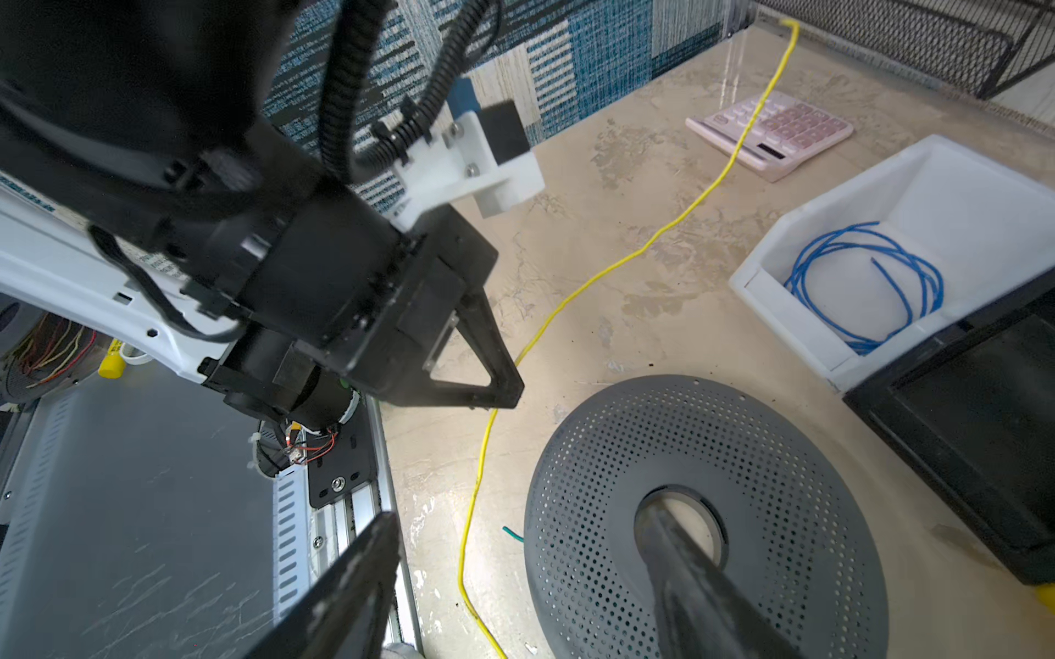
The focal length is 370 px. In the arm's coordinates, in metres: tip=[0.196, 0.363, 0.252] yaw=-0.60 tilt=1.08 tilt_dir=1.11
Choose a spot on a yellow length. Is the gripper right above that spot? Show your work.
Yellow length: pixel (540, 333)
Spot straight below the gripper: (587, 571)
Error right in the image ~ -0.035 m
Error up in the image ~ 0.210 m
Image right, in the arm's axes = (cos(yaw), sin(yaw)) = (cos(-0.60), sin(-0.60)) = (0.825, -0.565)
Image up, in the arm's axes = (-sin(yaw), cos(yaw)) = (0.565, 0.825)
Move = error right * image right + error up * image up = -0.035 * (0.825, -0.565) + 0.210 * (0.565, 0.825) = (0.090, 0.193) m
New position = tip + move = (0.196, 0.363) + (0.090, 0.193) = (0.286, 0.556) m
Length of the move = sqrt(0.090**2 + 0.193**2) = 0.213 m
Lined up (within 0.02 m)? 0.213 >= 0.02, so no
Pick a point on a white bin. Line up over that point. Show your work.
White bin: pixel (958, 204)
Spot straight below the gripper: (587, 571)
Error right in the image ~ 0.323 m
Error up in the image ~ 0.229 m
Image right, in the arm's axes = (cos(yaw), sin(yaw)) = (cos(-0.60), sin(-0.60)) = (0.825, -0.565)
Image up, in the arm's axes = (-sin(yaw), cos(yaw)) = (0.565, 0.825)
Move = error right * image right + error up * image up = 0.323 * (0.825, -0.565) + 0.229 * (0.565, 0.825) = (0.396, 0.006) m
New position = tip + move = (0.196, 0.363) + (0.396, 0.006) = (0.592, 0.369) m
Length of the move = sqrt(0.396**2 + 0.006**2) = 0.396 m
Lined up to begin with (within 0.02 m)? 0.396 >= 0.02, so no
